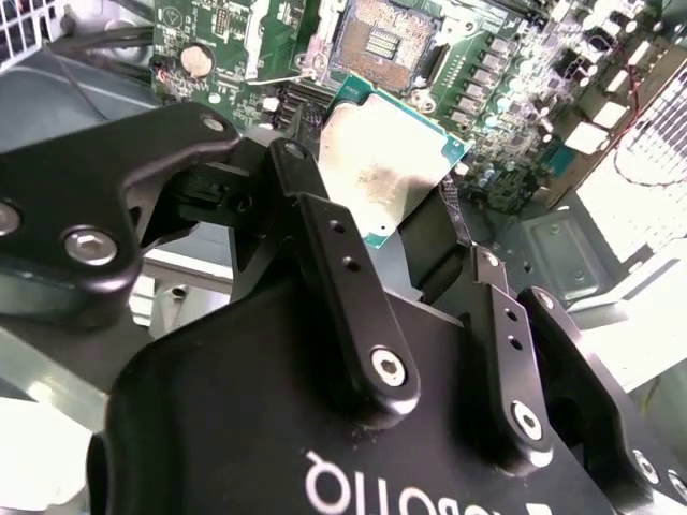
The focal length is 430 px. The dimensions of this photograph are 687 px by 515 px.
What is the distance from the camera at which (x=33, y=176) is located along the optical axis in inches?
2.65

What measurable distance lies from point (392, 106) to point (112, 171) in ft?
0.29

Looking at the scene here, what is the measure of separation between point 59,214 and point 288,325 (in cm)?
4.0

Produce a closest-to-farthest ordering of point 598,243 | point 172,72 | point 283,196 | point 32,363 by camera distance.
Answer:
1. point 32,363
2. point 283,196
3. point 598,243
4. point 172,72

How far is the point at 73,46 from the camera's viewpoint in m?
0.28

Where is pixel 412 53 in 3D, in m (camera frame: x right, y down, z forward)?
(0.046, -0.131, 0.274)

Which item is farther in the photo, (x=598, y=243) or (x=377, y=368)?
(x=598, y=243)

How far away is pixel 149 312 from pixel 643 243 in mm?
449

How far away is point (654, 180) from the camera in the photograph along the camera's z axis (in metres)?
0.25

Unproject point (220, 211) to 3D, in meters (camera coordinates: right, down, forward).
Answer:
(-0.031, -0.011, 0.111)

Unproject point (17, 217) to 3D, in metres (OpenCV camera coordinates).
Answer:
(-0.046, -0.006, 0.060)

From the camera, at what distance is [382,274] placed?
27.9cm

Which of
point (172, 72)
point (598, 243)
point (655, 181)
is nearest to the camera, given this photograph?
point (655, 181)

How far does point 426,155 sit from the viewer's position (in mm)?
145

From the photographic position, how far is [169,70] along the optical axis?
291mm

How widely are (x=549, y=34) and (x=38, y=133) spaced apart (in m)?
0.32

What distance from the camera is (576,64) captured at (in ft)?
0.89

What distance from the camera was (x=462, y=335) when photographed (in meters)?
0.10

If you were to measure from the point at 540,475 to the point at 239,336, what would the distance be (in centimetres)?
5.8

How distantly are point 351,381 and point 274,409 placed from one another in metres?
0.01

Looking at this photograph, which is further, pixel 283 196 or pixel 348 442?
pixel 283 196

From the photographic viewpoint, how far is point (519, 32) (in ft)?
0.88

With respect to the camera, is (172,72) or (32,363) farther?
(172,72)
